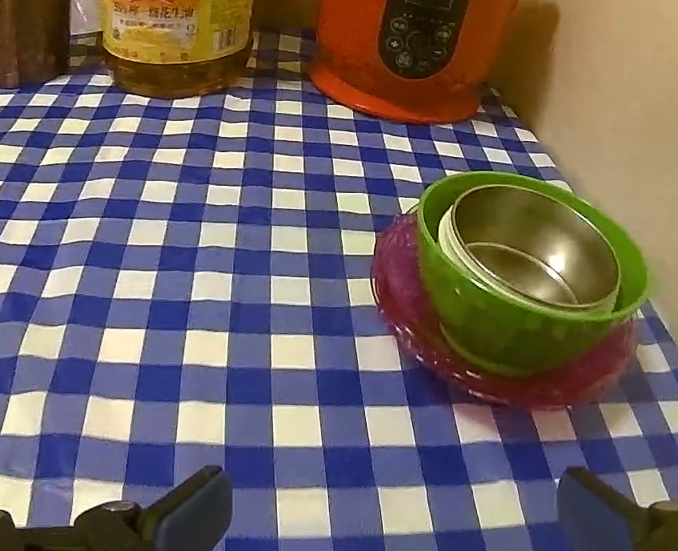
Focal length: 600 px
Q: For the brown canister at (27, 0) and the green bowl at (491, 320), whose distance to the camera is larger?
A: The brown canister is further away.
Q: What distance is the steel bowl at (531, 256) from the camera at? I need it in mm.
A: Estimated at 394 mm.
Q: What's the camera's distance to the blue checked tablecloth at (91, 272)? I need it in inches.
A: 16 in from the camera.
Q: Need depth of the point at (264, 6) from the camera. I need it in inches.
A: It's 29 in away.
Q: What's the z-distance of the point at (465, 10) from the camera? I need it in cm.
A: It's 54 cm away.
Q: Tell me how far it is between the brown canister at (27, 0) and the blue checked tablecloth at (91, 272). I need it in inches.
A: My estimate is 15 in.
